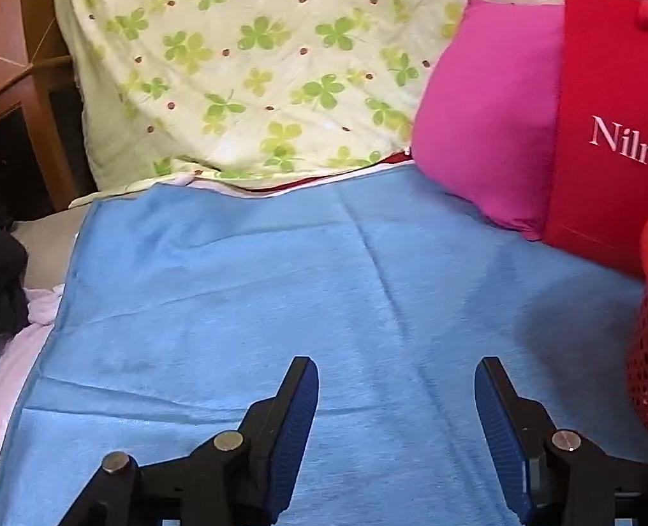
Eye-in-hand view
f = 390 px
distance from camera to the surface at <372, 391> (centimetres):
33.4
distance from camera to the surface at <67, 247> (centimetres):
67.5
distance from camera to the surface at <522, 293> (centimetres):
39.4
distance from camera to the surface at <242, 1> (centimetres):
82.6
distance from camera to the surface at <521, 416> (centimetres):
7.2
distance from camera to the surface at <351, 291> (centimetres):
45.9
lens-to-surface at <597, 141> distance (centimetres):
32.8
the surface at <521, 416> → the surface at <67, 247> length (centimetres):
83.4
